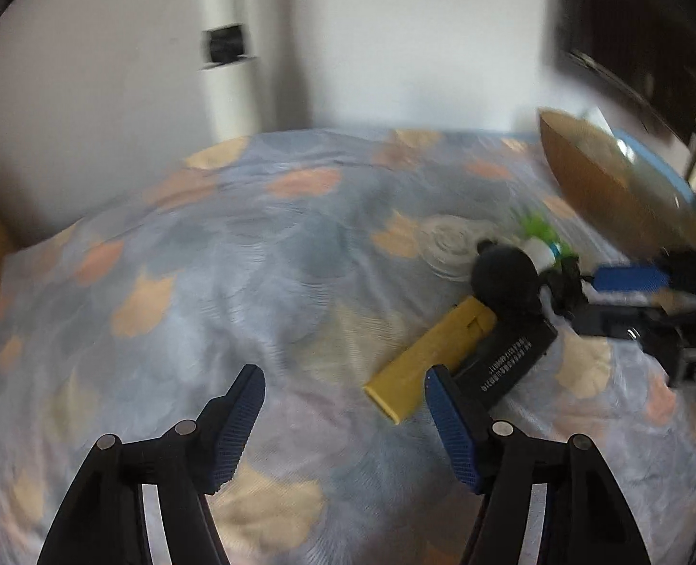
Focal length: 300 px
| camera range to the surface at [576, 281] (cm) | 14.1 |
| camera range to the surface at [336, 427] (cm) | 11.9 |
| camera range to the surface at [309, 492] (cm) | 10.0 |
